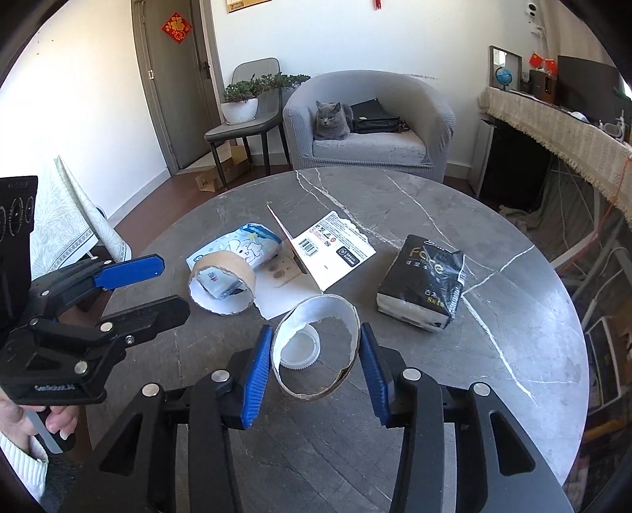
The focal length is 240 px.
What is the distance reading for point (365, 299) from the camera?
6.86 inches

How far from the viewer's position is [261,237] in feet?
0.663

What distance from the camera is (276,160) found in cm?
166.9

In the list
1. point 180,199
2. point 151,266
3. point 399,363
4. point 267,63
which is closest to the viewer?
point 399,363

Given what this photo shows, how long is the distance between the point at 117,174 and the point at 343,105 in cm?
184.1

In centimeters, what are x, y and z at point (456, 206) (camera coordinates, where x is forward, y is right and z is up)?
(25.1, 17.0, 7.2)

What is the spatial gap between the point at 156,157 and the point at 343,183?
229.5 centimetres

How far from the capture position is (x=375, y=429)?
4.32 inches

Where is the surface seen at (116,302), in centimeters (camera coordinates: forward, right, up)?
(19.4, -21.4, -3.9)

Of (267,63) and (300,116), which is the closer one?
(300,116)

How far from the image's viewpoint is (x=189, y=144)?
2.036 metres

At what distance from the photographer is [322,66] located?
1.099 metres

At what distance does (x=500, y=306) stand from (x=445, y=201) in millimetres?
155

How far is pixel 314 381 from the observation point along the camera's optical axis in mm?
135

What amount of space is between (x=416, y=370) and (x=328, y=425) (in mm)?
71

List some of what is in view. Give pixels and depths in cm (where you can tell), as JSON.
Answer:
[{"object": "round grey table", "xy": [494, 316], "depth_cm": 14.7}, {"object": "torn cardboard tape ring", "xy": [316, 308]}, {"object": "white bottle cap", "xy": [299, 351], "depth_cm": 14.8}]

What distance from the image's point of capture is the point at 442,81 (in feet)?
3.197

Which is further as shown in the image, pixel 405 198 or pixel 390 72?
pixel 390 72
